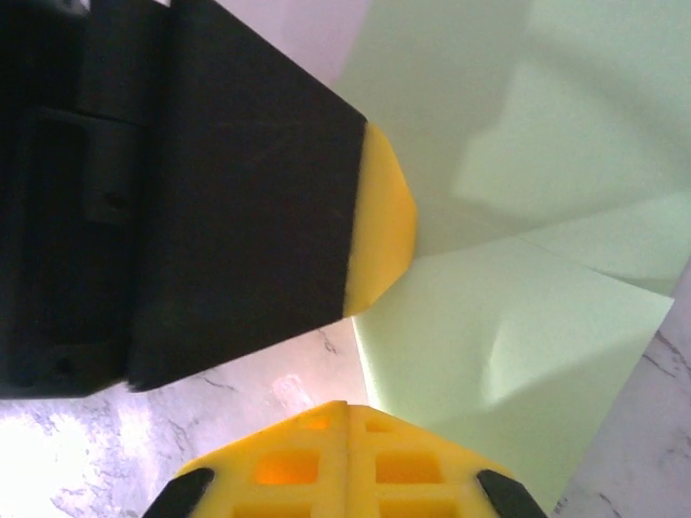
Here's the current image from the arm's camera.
If you stretched a string from point (626, 217) straight to point (276, 84), how long would it be, in m? Return JSON. Answer: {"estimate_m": 0.077}
Depth estimate for point (688, 317), please. I need it in m. Return JSON. Answer: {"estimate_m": 0.083}
Order point (211, 260) and point (626, 217) by distance to the camera: which is closest? Return JSON. Answer: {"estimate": "point (211, 260)"}
Between point (214, 141) and point (611, 251), how much farther out is the latter, in m? Return JSON. Answer: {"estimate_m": 0.029}
Along the viewing direction, how far away is point (414, 50), in m? Return JSON. Answer: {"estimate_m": 0.117}
I'd like the distance from the camera to point (276, 84). I need it in m. Return JSON. Answer: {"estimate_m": 0.066}
